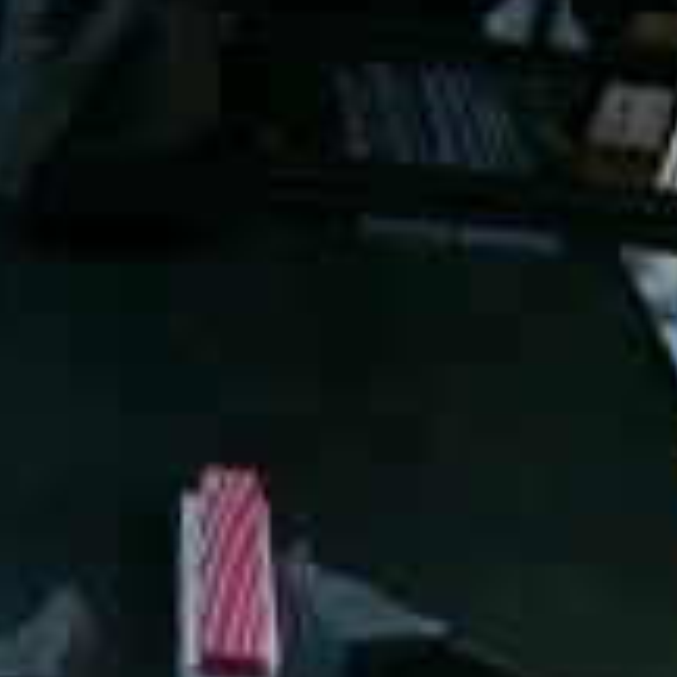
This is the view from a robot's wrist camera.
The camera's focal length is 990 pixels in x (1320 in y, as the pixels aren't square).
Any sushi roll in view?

No.

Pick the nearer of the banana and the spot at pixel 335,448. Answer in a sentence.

I can't find the banana in this picture.

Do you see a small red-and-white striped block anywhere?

Yes.

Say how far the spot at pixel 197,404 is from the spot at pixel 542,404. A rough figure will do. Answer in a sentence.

I'd say 180 mm.

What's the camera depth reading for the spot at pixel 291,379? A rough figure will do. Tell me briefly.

503 mm from the camera.

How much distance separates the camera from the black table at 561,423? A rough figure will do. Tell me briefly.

Roughly 523 mm.

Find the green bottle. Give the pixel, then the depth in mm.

I can't answer that: there isn't a green bottle in the photo.

